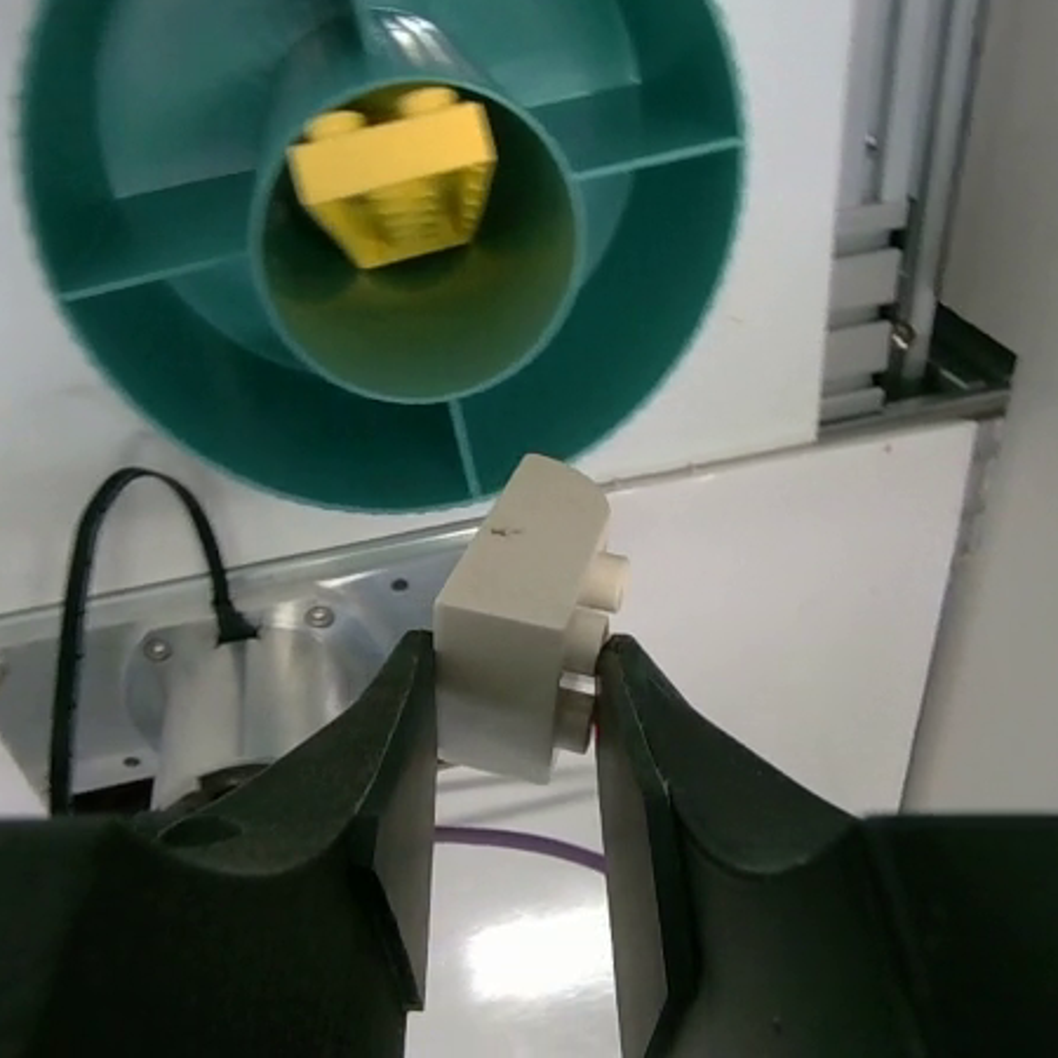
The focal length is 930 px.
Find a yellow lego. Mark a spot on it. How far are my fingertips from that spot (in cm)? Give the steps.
Where the fingertips would meet: at (519, 640), depth ≈ 14.9 cm
Yellow lego: at (391, 177), depth ≈ 15.0 cm
Forward = object depth − fingertip depth = 15.0 − 14.9 = 0.1 cm
Right of the fingertips ≈ -2.1 cm
Down from the fingertips ≈ -7.5 cm
Total distance = √(forward² + right² + down²) = √(0.1² + (-2.1)² + (-7.5)²) = 7.8 cm
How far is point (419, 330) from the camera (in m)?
0.208
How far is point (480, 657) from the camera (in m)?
0.132
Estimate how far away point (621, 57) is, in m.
0.245
